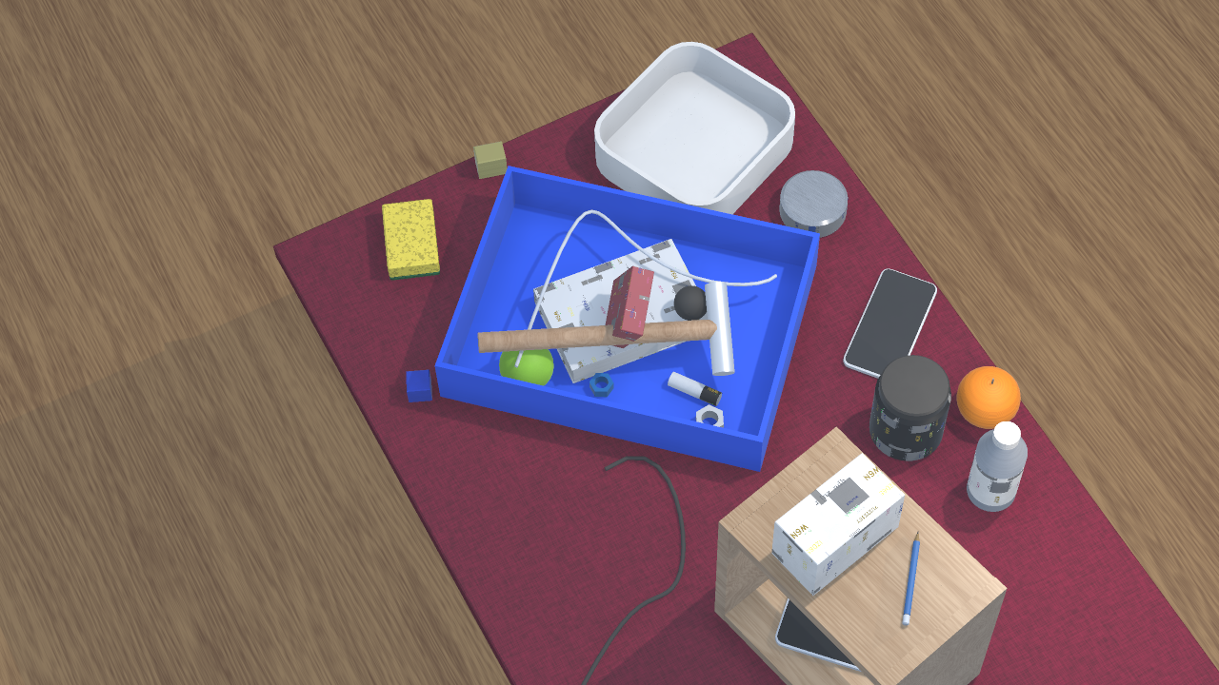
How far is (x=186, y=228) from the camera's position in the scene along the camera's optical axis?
359.3cm

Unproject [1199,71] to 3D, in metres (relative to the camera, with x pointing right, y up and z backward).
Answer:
(0.995, 0.457, -3.708)

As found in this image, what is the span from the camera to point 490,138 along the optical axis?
367.2cm

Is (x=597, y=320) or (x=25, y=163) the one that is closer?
(x=597, y=320)

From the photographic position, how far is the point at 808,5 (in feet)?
12.47

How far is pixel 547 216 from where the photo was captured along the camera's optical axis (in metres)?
2.81

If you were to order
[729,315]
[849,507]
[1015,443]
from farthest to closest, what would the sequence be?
[729,315], [1015,443], [849,507]

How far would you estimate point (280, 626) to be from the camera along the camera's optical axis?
3.23 m

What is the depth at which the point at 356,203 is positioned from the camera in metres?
3.61

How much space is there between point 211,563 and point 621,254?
91.0 centimetres

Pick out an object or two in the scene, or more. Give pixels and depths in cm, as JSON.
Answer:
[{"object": "box", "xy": [629, 303], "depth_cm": 260.0}]

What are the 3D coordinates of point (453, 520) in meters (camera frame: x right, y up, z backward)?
(-0.184, -0.211, -2.594)

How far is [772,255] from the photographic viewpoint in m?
2.76

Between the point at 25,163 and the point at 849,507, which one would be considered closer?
the point at 849,507

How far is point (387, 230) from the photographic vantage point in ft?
9.08

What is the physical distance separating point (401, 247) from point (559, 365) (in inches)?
10.05

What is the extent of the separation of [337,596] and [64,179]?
2.985ft

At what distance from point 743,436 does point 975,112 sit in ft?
4.28
